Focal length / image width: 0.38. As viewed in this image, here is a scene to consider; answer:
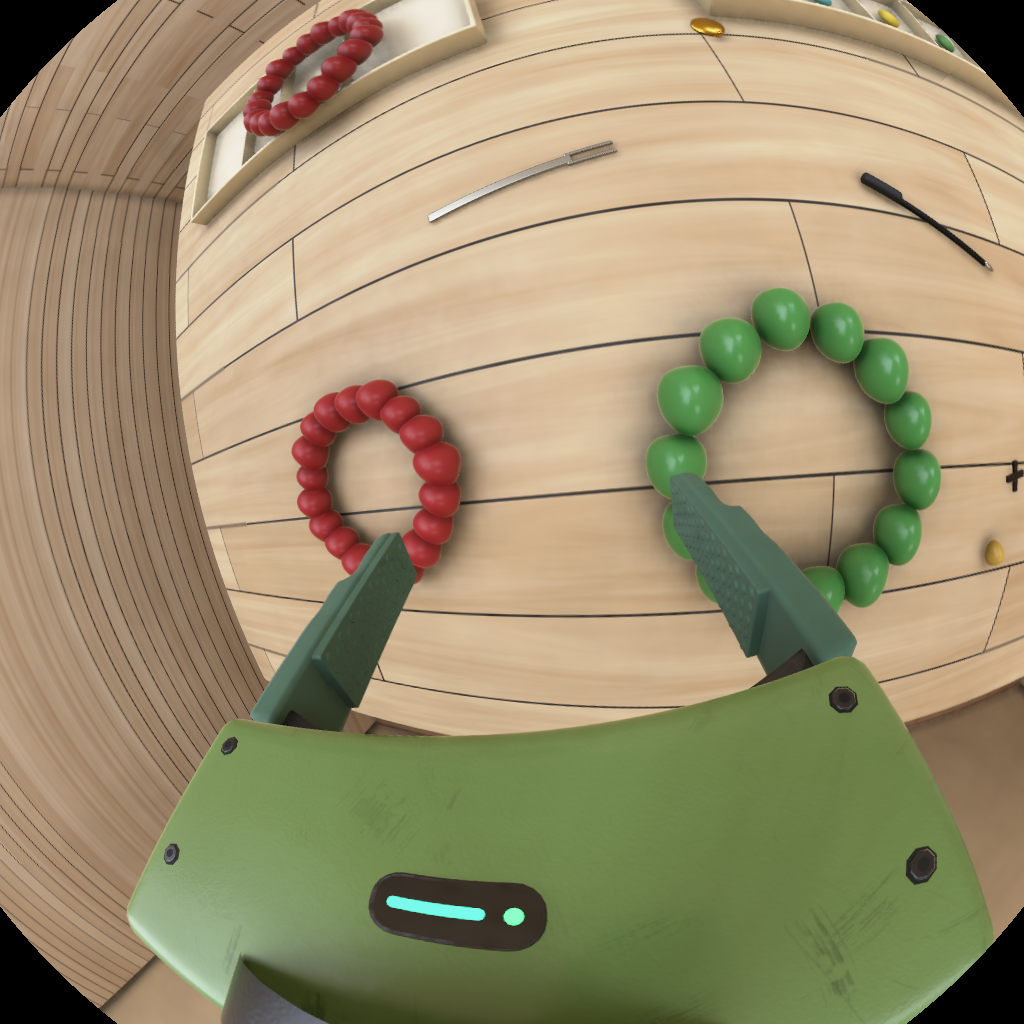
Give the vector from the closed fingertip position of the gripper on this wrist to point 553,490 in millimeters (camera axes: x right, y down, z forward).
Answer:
(18, -21, 106)

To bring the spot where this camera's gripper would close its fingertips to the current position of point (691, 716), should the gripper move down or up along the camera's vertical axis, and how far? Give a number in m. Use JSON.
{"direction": "down", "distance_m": 0.018}

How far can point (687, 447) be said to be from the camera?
0.619 ft

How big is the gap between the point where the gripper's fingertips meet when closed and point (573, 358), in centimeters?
13.0

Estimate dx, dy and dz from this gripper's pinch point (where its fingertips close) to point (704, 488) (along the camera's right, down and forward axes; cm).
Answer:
(5.4, -1.5, -3.0)

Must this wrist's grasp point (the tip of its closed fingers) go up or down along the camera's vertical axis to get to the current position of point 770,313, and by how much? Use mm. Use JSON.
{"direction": "up", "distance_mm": 110}

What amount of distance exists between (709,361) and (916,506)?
0.542 feet

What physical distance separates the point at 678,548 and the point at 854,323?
0.543 ft

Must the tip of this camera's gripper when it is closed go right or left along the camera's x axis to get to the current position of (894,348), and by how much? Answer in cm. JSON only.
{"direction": "right", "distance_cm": 20.0}

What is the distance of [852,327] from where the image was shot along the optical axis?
133 millimetres

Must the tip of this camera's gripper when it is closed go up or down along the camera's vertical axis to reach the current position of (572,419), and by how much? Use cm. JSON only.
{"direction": "up", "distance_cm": 6.4}

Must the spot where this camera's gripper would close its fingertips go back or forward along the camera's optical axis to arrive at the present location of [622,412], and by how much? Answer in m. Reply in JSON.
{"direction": "forward", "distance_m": 0.078}

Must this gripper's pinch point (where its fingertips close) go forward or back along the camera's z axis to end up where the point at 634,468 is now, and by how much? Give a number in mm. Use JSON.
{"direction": "forward", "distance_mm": 85}

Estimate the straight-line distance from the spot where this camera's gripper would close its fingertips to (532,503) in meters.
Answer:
0.114

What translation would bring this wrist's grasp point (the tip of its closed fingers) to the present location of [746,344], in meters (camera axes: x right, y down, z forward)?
(0.109, -0.091, 0.013)

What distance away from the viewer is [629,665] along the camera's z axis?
269 mm

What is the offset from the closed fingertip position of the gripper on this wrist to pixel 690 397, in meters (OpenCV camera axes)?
(0.080, -0.064, 0.029)

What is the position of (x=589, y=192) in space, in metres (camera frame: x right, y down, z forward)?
(0.049, -0.203, 0.186)

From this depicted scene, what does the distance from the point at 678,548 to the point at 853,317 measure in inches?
6.63

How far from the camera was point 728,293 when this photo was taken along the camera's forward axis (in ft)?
0.593
